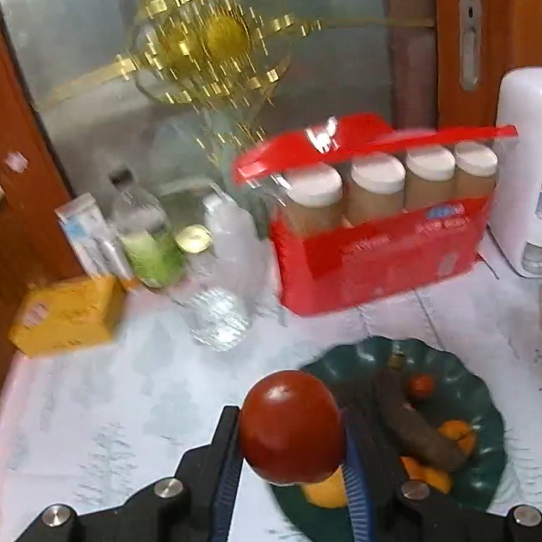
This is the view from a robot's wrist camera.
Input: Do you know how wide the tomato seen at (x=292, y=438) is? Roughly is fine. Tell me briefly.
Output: Just about 3cm.
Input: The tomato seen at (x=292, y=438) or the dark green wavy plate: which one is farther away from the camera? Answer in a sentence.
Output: I'd go with the dark green wavy plate.
